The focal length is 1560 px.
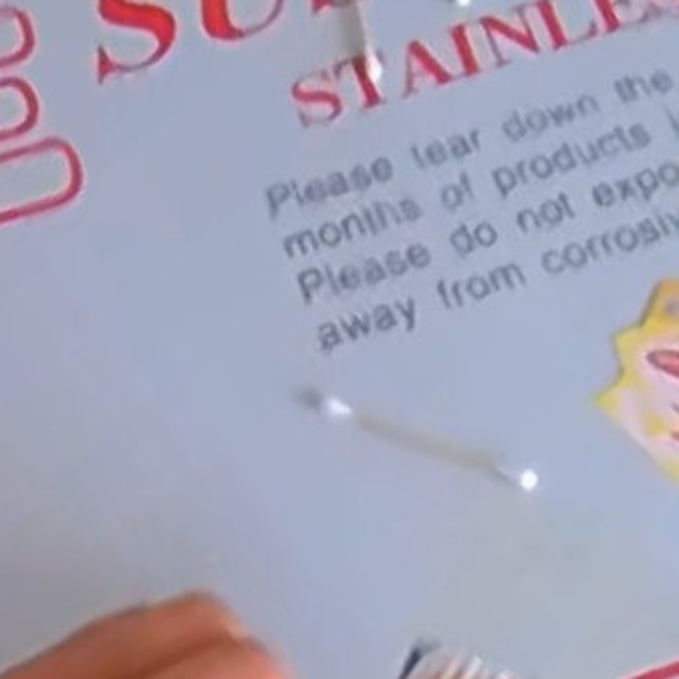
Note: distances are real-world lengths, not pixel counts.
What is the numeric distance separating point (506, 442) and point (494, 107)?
0.130 metres

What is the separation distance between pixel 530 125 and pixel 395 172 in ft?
0.165

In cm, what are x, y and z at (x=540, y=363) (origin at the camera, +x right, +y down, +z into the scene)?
(6.6, 0.8, 50.7)

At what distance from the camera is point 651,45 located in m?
0.560

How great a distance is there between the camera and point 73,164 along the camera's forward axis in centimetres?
55.9

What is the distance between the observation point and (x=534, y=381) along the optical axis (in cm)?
50.3

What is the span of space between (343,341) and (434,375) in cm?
3.3

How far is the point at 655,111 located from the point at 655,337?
9.0 cm

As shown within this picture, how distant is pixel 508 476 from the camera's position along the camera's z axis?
19.19 inches

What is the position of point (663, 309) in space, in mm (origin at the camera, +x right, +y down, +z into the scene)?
(107, -10, 510)

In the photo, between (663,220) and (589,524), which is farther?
(663,220)

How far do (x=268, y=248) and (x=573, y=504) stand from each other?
0.137 meters

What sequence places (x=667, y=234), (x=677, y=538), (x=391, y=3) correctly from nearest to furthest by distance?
(x=677, y=538) < (x=667, y=234) < (x=391, y=3)

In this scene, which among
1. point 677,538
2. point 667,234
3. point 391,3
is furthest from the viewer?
point 391,3

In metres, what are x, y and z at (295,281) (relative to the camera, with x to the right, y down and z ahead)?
(-0.015, -0.019, 0.528)

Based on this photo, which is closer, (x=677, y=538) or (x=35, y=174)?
(x=677, y=538)

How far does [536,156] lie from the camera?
1.786 ft

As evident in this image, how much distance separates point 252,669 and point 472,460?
0.167 m

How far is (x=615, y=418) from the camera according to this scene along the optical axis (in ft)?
1.625

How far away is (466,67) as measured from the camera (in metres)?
0.565

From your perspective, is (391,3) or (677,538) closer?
(677,538)

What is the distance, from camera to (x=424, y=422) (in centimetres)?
49.9

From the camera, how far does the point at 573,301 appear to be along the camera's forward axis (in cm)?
51.8
